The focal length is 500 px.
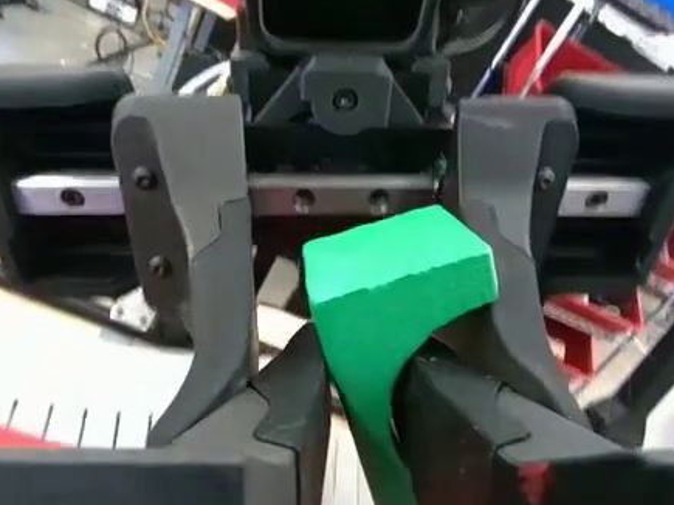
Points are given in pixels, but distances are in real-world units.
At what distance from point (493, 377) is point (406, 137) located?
0.261ft

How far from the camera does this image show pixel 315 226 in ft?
0.464

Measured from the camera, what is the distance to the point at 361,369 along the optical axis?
0.090m

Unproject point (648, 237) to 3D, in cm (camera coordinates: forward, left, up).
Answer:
(15.1, -9.1, 0.4)

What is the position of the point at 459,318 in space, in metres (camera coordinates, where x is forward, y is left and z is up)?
(0.092, -0.022, -0.012)

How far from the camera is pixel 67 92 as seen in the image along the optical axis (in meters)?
0.120

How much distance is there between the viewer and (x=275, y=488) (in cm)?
3.9

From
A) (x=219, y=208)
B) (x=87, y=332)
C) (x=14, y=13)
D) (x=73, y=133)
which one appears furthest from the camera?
(x=14, y=13)

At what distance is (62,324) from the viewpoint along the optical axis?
562 millimetres

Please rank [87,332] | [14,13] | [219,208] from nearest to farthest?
[219,208] → [87,332] → [14,13]

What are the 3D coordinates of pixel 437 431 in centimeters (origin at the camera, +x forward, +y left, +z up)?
(7.3, -1.4, -2.6)

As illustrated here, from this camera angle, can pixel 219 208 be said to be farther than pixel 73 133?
No

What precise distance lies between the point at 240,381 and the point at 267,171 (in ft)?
0.228

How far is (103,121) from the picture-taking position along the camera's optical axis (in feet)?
0.435

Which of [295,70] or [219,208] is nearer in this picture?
[219,208]

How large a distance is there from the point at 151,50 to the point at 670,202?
4714 millimetres

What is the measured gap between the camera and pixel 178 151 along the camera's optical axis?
0.112 m

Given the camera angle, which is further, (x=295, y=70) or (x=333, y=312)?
(x=295, y=70)

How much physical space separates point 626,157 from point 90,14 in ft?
17.973

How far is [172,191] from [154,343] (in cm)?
53.3

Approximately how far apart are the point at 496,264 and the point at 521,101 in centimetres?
5.0

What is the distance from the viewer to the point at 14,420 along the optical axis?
1.461ft

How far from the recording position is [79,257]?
0.147 metres
